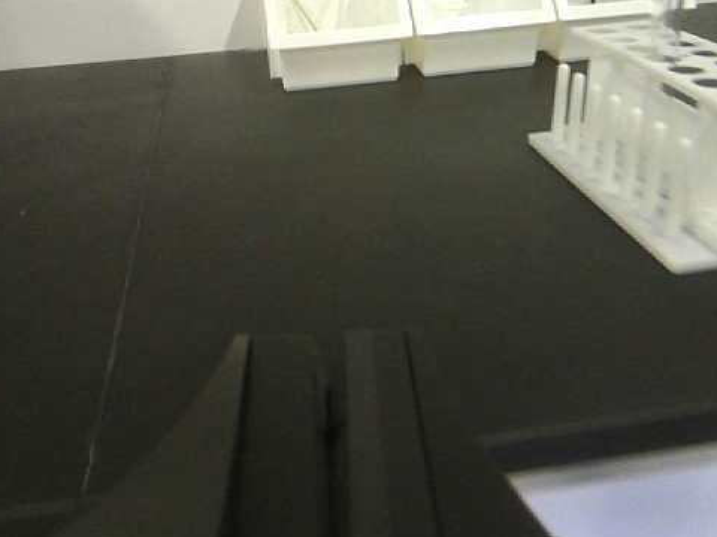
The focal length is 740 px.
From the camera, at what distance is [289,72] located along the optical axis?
783 mm

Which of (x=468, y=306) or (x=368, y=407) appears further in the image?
(x=468, y=306)

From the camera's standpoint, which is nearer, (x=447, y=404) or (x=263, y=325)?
(x=447, y=404)

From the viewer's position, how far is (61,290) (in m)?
0.470

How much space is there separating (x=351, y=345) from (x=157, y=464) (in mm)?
35

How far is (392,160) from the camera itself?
0.625 m

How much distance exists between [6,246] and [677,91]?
0.479m

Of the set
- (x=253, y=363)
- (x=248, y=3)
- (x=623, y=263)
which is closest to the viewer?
(x=253, y=363)

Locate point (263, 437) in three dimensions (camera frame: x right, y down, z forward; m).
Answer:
(-0.012, 0.021, 0.093)

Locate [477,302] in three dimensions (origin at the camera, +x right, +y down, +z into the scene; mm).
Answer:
(70, 19, 440)

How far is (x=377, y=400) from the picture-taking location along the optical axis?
9.7cm

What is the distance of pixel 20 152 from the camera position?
680mm

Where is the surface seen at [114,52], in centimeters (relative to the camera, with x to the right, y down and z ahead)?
(-32.3, -28.5, 94.0)

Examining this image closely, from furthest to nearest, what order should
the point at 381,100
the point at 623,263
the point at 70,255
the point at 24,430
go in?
the point at 381,100 > the point at 70,255 > the point at 623,263 > the point at 24,430

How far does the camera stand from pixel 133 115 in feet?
2.468

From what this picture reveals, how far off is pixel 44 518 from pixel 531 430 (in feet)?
0.717

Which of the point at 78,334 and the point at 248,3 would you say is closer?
the point at 78,334

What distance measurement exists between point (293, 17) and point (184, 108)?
0.167 m

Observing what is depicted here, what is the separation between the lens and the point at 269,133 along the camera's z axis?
692mm

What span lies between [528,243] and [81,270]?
0.983ft

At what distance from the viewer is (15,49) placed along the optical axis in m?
0.915

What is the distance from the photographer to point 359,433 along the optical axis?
0.091m

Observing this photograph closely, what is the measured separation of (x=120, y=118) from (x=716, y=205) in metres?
0.560
